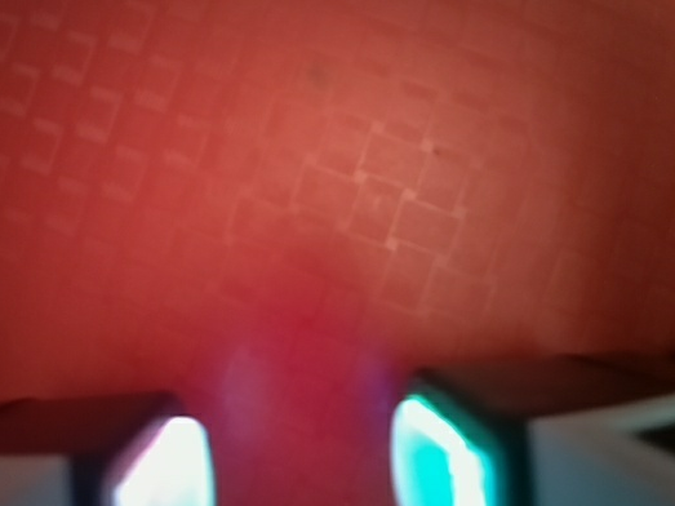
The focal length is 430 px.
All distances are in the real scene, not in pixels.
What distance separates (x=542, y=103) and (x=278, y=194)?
47 mm

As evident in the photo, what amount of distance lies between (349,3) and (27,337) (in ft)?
0.27

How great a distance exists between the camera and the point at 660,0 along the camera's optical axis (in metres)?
0.08

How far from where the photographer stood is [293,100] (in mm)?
72

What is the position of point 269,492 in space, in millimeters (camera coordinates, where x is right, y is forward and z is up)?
(-12, 70, -41)

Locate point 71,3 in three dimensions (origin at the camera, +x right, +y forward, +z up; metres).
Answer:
(-0.047, 0.071, 0.045)

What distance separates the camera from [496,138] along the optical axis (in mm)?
73

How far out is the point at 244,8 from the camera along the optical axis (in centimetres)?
7.2

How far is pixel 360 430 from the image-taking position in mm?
71

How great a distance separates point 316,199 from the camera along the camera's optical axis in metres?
0.07

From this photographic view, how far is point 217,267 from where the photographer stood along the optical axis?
7.1cm

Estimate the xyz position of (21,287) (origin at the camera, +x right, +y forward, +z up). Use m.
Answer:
(-0.056, 0.069, -0.006)

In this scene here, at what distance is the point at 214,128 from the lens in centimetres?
7.1

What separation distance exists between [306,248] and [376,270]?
0.040ft

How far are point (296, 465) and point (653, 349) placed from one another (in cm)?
6.5

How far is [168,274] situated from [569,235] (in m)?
0.07

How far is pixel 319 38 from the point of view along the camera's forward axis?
0.07 meters

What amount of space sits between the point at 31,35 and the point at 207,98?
0.04 meters
